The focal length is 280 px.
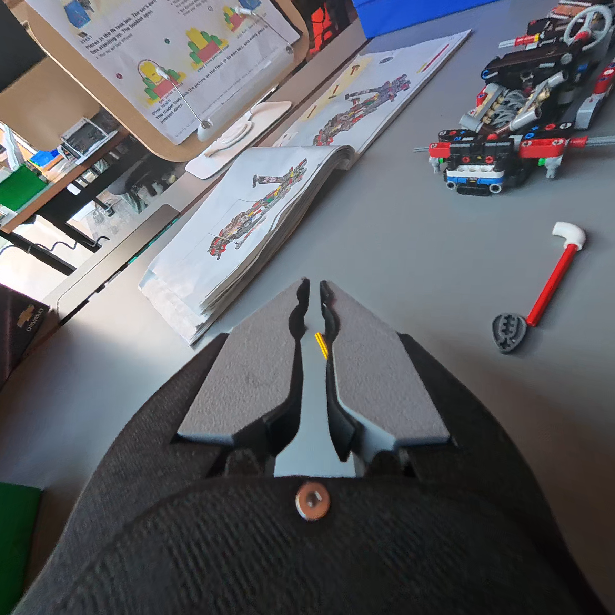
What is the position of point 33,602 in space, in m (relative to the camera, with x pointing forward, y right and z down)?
(0.043, -0.041, 0.045)

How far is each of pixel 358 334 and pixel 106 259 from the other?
573mm

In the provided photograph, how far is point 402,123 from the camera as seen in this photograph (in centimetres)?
31.4

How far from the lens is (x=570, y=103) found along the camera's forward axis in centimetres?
20.1

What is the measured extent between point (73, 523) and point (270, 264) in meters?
0.243

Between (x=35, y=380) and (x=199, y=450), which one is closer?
(x=199, y=450)

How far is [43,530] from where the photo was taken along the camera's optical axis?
0.727ft

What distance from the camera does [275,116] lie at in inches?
20.63

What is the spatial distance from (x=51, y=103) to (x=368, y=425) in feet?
5.853

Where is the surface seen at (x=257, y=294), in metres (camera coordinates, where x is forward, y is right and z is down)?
(0.264, -0.047, -0.011)

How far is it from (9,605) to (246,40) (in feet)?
2.161

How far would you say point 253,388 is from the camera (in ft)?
0.250

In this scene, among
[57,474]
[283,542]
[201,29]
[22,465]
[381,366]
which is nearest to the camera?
[283,542]

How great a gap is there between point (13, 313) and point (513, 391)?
636mm

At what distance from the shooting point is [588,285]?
14.2 centimetres

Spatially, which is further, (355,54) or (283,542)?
(355,54)

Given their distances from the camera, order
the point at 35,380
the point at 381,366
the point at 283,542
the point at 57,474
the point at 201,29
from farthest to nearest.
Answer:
1. the point at 201,29
2. the point at 35,380
3. the point at 57,474
4. the point at 381,366
5. the point at 283,542

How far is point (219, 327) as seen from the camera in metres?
0.263

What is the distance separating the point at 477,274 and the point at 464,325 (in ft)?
0.127

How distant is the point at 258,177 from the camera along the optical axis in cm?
37.1

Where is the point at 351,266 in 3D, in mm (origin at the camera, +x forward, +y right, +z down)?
(229, 36, -33)

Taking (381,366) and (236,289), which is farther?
(236,289)

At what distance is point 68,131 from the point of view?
127.9 centimetres
